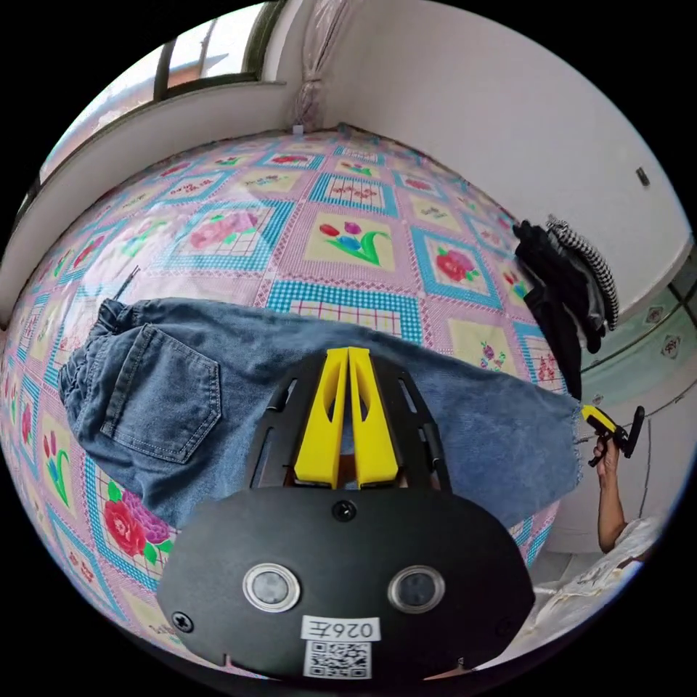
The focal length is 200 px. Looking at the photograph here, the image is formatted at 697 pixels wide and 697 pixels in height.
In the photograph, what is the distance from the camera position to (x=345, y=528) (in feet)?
0.138

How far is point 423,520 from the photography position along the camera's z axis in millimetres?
43

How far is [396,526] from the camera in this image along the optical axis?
42 mm

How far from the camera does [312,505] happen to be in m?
0.047

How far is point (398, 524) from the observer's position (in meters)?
0.043

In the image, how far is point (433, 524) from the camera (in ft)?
0.136
